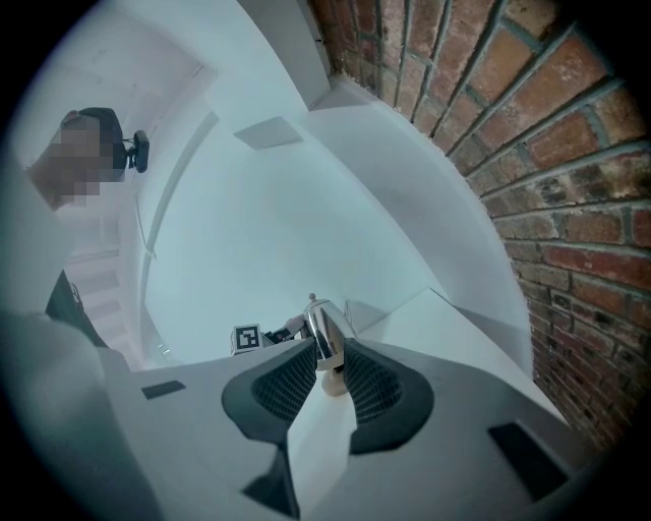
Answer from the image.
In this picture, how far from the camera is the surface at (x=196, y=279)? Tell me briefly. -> Maybe 69.6 cm.
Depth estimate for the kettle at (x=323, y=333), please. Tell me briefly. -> 36.3 cm from the camera.
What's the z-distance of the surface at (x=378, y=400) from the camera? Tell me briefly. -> About 6.4 cm from the camera.
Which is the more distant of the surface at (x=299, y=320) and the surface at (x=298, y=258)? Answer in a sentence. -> The more distant is the surface at (x=298, y=258).
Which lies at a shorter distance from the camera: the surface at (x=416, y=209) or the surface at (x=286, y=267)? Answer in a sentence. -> The closer one is the surface at (x=416, y=209).
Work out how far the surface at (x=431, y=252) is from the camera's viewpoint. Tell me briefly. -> 30.7 cm, roughly.
